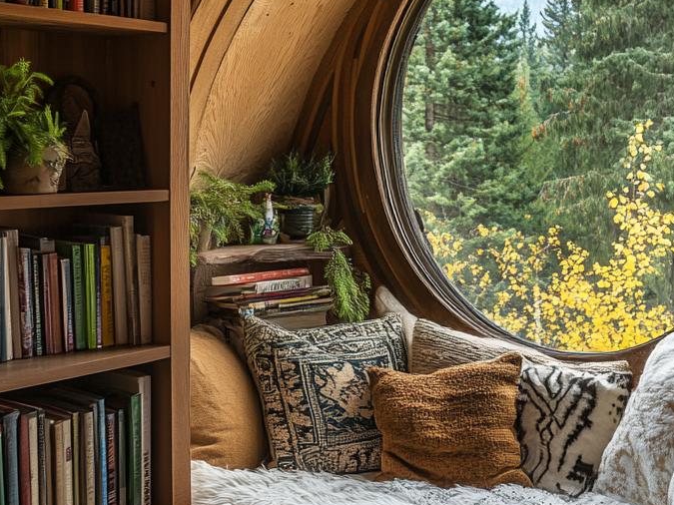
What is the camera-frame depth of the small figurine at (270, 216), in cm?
321.5
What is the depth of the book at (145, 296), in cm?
244.5
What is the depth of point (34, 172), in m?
2.209
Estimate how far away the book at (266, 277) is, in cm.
313.1
